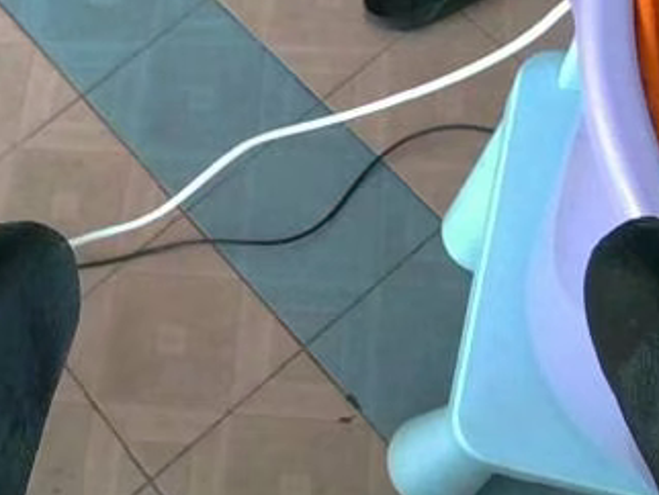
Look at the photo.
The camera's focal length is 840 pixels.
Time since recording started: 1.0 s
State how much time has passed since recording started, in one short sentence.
1.0 s has passed since recording started.
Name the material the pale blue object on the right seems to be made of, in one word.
Plastic
camera to the spot at (344, 11) distance pls
Roughly 934 millimetres.
How far does the pale blue stool at (526, 346) lie from the point of view of this shot?
Roughly 524 millimetres.
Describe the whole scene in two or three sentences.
A pale blue stool-like object stands on a tiled floor, with a rounded purple item on top of it and a bit of orange at the edge. A white cable and a dark cable run across the tiles. Dark gripper fingers show at the left and right sides of the view.
What's the depth to the spot at (531, 406)?
Roughly 514 millimetres.
In this image, which is closer: the spot at (160, 471) or the spot at (9, 31)?
The spot at (160, 471).
